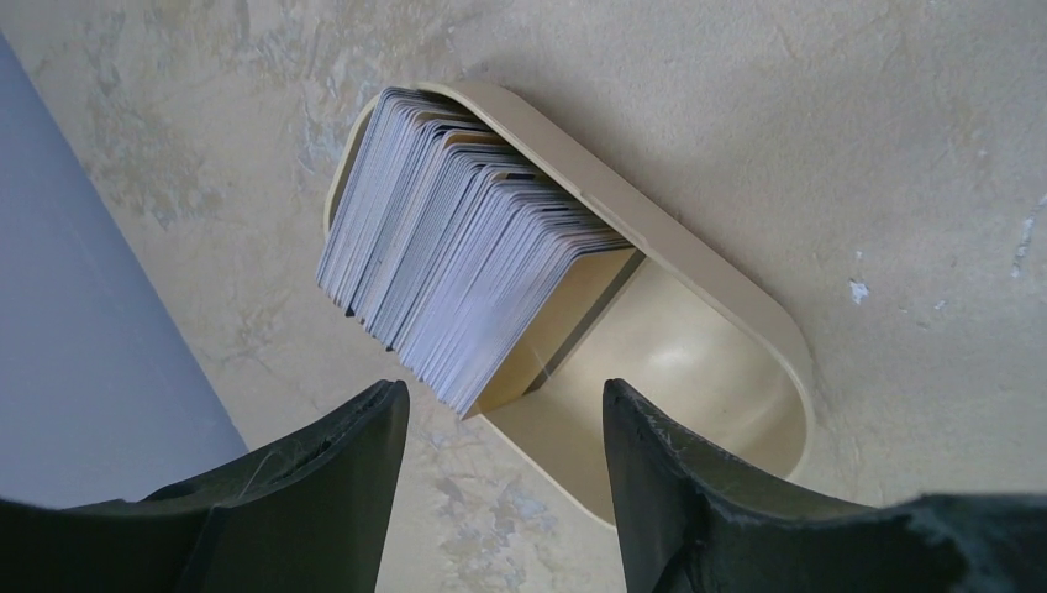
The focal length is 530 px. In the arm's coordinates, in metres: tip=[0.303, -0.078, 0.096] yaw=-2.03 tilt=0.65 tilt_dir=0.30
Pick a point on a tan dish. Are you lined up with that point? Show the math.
Tan dish: pixel (656, 318)
Where the gripper would land, going straight down: (577, 322)
Error right in the picture ≈ 0.022 m
Error up in the picture ≈ -0.006 m
Picture right, in the arm's axes = (cos(yaw), sin(yaw)) = (cos(-2.03), sin(-2.03)) = (-0.443, -0.896)
Picture up, in the arm's axes = (-sin(yaw), cos(yaw)) = (0.896, -0.443)
Move = error right * picture right + error up * picture up = 0.022 * (-0.443, -0.896) + (-0.006) * (0.896, -0.443) = (-0.015, -0.017) m
Target = tip + move = (0.303, -0.078) + (-0.015, -0.017) = (0.288, -0.095) m
Length of the move = sqrt((-0.015)^2 + (-0.017)^2) = 0.023 m
Lined up (within 0.02 m)? 0.023 >= 0.02, so no
